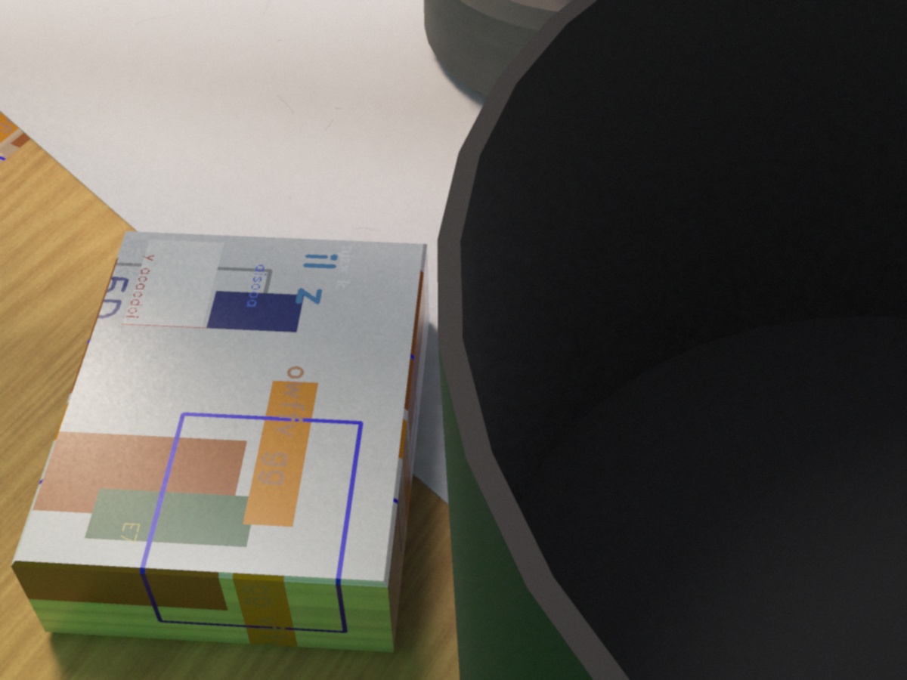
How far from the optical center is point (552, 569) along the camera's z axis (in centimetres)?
25.6

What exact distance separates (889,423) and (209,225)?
0.578ft

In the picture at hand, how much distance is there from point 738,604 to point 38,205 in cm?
20.9

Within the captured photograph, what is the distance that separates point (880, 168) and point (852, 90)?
0.080ft

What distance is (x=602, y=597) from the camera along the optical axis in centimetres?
25.2

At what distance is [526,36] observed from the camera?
33.6 cm

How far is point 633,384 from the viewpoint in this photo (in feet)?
0.945

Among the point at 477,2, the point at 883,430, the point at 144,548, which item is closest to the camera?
the point at 144,548

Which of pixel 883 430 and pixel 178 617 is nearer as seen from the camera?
pixel 178 617

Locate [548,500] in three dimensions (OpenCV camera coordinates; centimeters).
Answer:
(2.0, 3.4, 26.7)

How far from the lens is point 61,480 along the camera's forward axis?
0.800ft

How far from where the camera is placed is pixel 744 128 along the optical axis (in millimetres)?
249

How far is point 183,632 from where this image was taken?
24.8 centimetres

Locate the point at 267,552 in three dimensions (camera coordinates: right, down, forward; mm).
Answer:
(-35, 40, 233)

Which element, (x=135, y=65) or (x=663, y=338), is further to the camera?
(x=135, y=65)

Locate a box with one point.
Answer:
(236, 446)

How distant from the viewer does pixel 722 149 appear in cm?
25.0

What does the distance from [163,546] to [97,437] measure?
0.031 metres
